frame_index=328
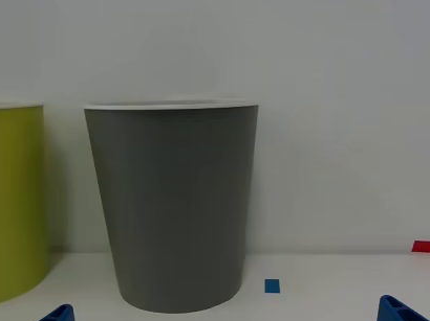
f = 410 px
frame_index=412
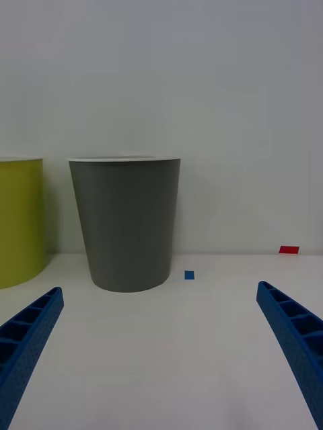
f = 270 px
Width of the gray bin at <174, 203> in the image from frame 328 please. 162mm.
